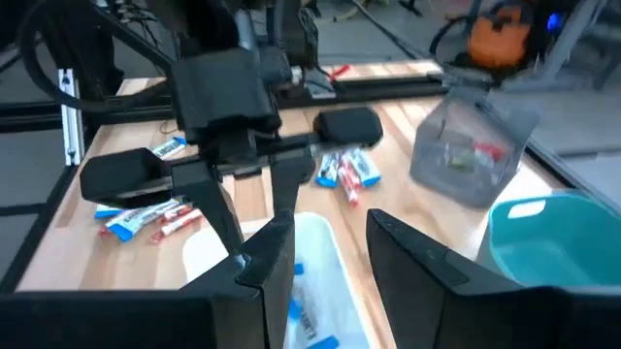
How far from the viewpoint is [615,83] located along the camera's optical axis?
8.617 ft

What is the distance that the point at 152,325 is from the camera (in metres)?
0.034

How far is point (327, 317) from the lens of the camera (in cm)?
30.8

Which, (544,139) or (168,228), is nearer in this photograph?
(168,228)

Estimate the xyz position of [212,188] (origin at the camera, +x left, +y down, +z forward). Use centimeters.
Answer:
(5.7, 1.0, 19.0)

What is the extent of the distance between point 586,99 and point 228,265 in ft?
10.680

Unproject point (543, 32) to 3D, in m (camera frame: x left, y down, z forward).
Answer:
(-1.896, -1.119, 2.518)

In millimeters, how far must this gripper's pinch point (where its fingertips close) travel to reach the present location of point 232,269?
51

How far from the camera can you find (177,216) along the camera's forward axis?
40.4 cm

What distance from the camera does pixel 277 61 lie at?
0.159 m

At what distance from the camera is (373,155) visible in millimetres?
520

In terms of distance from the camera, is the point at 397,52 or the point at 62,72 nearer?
the point at 62,72

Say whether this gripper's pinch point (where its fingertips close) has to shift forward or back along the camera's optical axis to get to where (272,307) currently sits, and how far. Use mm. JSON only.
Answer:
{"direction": "back", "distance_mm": 45}

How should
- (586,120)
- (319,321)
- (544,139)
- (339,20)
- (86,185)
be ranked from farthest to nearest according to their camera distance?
(339,20)
(586,120)
(544,139)
(319,321)
(86,185)

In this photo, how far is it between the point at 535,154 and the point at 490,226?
28.9cm

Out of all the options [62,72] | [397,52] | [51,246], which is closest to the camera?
[51,246]

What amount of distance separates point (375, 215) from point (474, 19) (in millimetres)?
3504

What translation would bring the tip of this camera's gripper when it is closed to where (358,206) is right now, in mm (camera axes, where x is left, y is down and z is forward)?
(-58, 31, 327)

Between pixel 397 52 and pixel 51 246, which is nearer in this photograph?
pixel 51 246

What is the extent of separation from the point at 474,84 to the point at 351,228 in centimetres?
47.4

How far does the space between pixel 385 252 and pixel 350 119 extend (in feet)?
0.416

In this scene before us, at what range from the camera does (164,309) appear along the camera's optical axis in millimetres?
34

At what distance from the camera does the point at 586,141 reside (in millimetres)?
2013

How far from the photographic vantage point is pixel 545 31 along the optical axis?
2509 millimetres

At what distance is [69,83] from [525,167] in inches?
29.39

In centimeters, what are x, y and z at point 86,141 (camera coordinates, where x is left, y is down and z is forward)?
(37.3, -5.1, 52.7)

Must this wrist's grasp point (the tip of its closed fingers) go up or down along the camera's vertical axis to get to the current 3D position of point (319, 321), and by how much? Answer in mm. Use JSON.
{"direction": "down", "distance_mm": 126}
